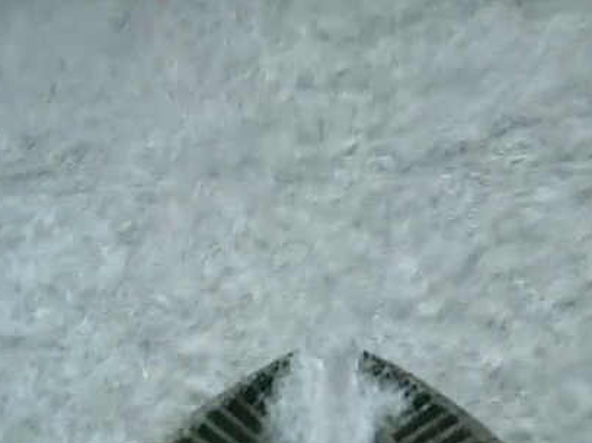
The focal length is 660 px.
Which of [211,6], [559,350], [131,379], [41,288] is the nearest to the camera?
[559,350]

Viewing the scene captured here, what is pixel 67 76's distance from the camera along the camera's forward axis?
0.858ft

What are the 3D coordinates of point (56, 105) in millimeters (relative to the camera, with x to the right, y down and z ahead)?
(-89, -43, 257)

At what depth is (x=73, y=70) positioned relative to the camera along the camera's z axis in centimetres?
26.3

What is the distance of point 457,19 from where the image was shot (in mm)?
237

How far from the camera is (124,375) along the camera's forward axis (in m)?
0.205

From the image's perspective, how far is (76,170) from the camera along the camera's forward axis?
9.52 inches

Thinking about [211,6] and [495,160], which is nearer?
[495,160]

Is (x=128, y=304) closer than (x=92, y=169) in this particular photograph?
Yes

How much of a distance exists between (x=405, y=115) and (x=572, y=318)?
3.42 inches

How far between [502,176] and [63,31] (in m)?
0.181

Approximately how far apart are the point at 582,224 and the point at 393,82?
0.265ft

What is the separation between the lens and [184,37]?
25.9cm

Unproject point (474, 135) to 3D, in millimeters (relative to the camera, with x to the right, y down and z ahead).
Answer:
(59, -28, 216)

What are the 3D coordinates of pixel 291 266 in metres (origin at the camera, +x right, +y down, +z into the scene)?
(-0.001, 0.014, 0.209)

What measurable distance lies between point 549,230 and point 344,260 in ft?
0.209

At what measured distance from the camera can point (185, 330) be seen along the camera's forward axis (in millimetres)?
207

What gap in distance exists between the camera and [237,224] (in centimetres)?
21.9

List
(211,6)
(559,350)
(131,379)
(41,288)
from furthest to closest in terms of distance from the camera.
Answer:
(211,6), (41,288), (131,379), (559,350)

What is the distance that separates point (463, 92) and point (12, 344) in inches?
6.72

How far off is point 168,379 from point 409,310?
7.7 cm

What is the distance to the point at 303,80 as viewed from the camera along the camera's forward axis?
0.239 meters
